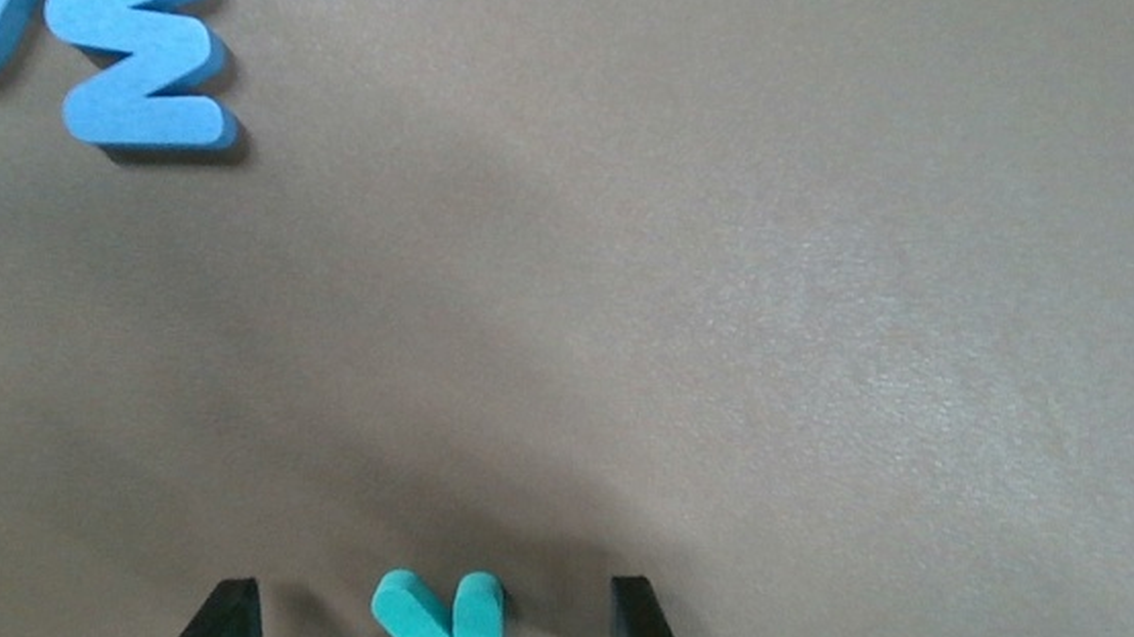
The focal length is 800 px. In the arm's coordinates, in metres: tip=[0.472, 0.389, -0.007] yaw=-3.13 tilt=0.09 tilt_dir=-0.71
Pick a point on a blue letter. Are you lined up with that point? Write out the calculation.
Blue letter: pixel (111, 11)
Spot straight below the gripper: (435, 605)
Offset right in the image ≈ -0.058 m
Offset up in the image ≈ 0.119 m
Image right, in the arm's axes = (cos(yaw), sin(yaw)) = (cos(-3.13), sin(-3.13)) = (-1.000, -0.012)
Image up, in the arm's axes = (-sin(yaw), cos(yaw)) = (0.012, -1.000)
Move = offset right * image right + offset up * image up = -0.058 * (-1.000, -0.012) + 0.119 * (0.012, -1.000) = (0.059, -0.118) m
Goal = tip + move = (0.472, 0.389) + (0.059, -0.118) = (0.531, 0.271) m
Distance to move = sqrt(0.059^2 + (-0.118)^2) = 0.132 m
Lined up (within 0.02 m)? 0.132 >= 0.02, so no
